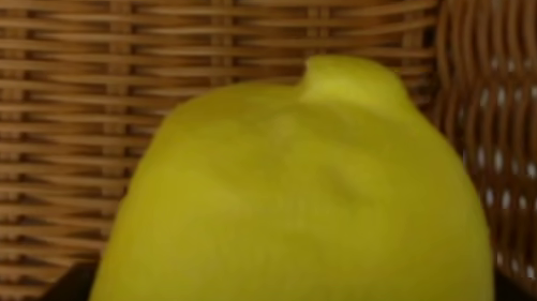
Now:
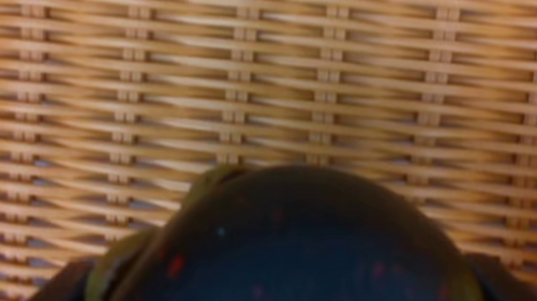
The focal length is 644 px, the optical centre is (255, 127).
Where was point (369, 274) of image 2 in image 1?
moved
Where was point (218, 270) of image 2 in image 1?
out of view
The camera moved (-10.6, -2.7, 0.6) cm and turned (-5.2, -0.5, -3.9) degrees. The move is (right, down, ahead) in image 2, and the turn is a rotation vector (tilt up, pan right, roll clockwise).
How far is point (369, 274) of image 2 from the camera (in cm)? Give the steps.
In image 1: it moved, so can't triangulate
Depth: about 8.9 cm
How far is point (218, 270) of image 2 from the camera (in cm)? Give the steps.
In image 1: out of view, so can't triangulate
Depth: about 8.9 cm
